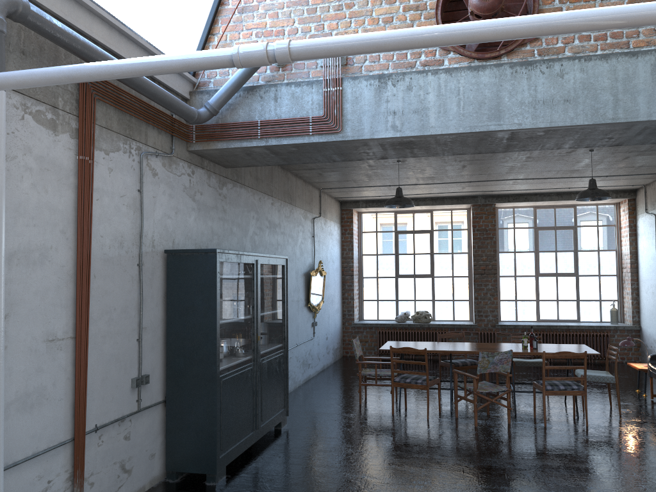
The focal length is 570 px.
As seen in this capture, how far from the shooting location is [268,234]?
893 cm

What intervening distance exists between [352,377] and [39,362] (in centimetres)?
788

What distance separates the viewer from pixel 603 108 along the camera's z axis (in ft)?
17.6

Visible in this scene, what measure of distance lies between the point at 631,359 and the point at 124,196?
11907mm

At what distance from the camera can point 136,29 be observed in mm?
5348

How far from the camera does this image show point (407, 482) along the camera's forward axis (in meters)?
5.52

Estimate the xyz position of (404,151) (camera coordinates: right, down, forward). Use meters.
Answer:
(0.87, -1.08, 6.48)

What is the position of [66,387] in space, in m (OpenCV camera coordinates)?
(-1.99, 1.08, 4.33)

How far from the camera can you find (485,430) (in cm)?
735

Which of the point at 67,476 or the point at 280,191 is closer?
the point at 67,476

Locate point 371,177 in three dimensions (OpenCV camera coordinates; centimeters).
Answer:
(84, -132, 1088)

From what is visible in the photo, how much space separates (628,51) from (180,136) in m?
4.55

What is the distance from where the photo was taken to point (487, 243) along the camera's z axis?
13593 mm

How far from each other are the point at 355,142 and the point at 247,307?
221 centimetres

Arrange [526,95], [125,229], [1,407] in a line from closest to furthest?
[1,407] → [125,229] → [526,95]

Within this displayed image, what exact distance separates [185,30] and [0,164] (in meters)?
3.25

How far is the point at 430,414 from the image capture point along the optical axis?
8.22 m

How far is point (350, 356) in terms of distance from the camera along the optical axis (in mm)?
14176

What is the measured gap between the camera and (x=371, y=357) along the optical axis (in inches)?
370

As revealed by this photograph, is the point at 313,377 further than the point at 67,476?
Yes

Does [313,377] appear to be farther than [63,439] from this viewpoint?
Yes

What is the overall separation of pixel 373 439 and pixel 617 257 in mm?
9412

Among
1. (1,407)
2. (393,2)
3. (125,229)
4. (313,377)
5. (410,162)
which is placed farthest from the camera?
(313,377)
